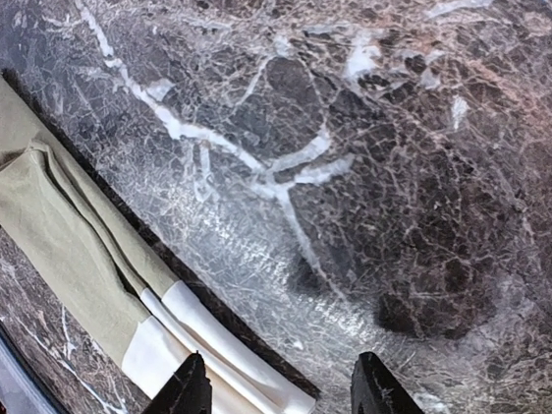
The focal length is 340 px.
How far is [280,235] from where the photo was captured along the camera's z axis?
111 millimetres

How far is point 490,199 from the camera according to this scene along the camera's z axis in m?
0.081

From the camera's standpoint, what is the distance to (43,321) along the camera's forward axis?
0.719 ft

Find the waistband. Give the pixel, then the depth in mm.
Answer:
[163, 355], 137 mm

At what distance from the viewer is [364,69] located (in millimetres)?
88

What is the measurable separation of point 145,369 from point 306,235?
0.360 feet

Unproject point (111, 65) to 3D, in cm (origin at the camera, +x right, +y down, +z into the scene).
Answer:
(-7.1, -6.2, 12.6)

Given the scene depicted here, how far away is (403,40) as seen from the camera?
81 millimetres

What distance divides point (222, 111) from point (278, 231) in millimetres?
44

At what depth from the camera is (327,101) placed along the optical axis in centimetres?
9.4

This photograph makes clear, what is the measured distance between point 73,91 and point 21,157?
5.3cm

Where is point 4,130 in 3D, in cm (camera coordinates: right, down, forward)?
(-17.0, -4.9, 16.0)

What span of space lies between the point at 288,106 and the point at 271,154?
1.6 centimetres

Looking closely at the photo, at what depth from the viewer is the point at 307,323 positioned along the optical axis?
4.51 inches

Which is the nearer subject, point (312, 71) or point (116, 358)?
point (312, 71)

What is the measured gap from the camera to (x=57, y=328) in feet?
0.685

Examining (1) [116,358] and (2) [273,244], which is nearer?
(2) [273,244]

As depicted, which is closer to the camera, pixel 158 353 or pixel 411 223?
pixel 411 223
